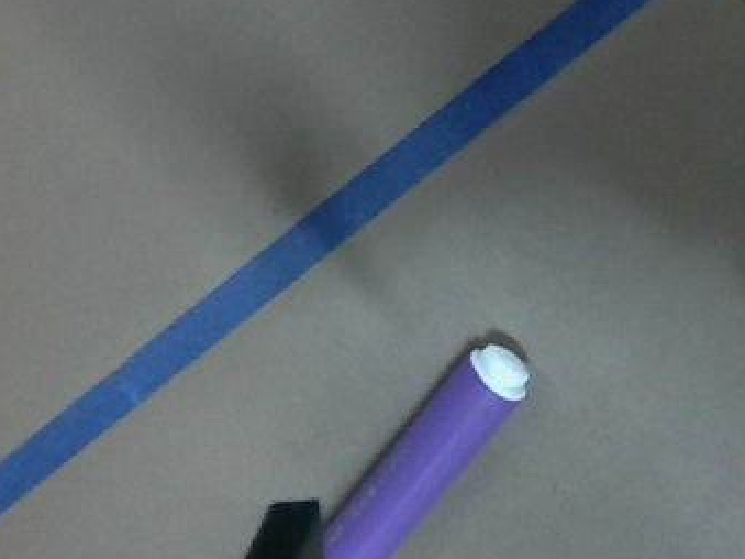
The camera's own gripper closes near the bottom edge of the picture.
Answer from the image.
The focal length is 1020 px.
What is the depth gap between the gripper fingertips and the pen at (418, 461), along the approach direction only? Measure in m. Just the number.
0.065
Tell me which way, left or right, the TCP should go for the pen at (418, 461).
left
